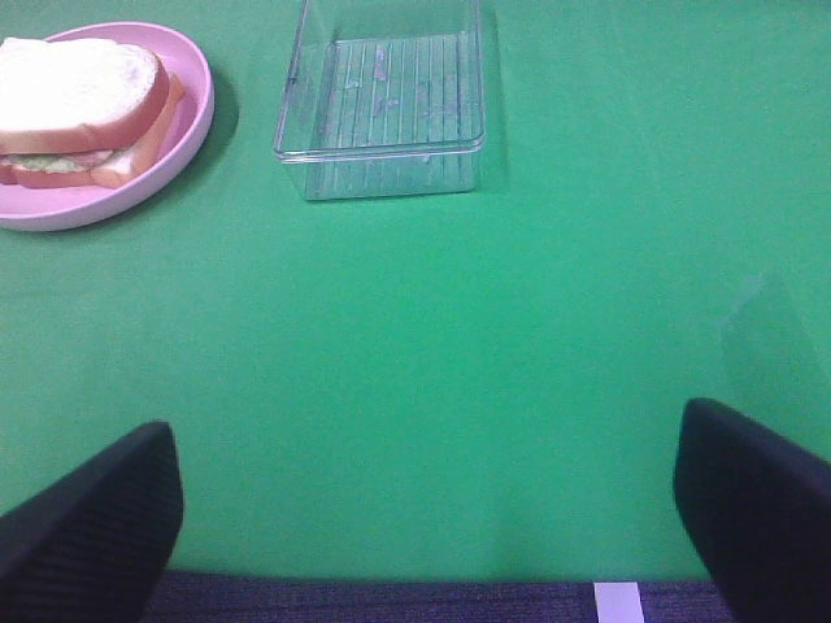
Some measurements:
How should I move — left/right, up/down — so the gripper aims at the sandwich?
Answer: left 21.8 centimetres, then up 3.0 centimetres
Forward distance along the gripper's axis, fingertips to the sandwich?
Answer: 37.0 centimetres
